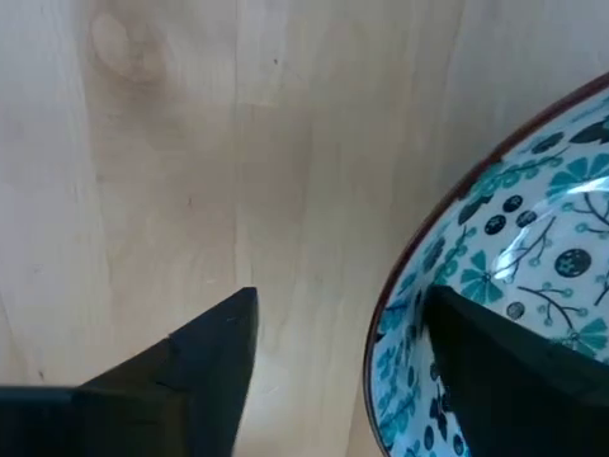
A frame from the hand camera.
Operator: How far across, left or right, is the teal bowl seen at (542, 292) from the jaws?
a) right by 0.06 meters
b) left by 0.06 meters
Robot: a
